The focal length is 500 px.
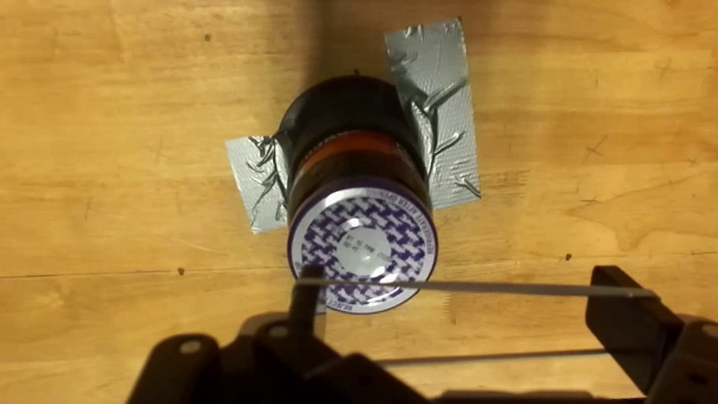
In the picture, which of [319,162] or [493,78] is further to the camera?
[493,78]

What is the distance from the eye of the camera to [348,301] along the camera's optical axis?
0.736 ft

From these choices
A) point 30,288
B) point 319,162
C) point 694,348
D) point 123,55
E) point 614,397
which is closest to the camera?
point 694,348

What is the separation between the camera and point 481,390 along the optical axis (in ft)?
1.39

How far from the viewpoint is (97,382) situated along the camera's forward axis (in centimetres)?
40.4

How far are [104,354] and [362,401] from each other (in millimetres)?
381

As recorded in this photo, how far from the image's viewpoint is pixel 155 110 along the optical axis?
1.057ft

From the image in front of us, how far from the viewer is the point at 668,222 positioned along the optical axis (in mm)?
368

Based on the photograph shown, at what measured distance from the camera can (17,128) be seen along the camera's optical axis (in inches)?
12.73

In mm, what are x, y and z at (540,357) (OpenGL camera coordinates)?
(152, -130, -411)

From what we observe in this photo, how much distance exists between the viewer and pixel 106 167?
0.34 m

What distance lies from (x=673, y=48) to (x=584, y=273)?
0.556ft

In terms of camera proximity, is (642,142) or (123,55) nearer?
(123,55)

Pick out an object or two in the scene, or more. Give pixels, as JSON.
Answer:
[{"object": "stretched rubber band", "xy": [511, 289]}]

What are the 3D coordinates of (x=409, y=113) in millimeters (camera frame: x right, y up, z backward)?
(33, 58, -324)

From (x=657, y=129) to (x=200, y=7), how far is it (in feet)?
1.01

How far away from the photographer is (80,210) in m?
0.35

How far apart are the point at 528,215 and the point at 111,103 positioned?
294mm
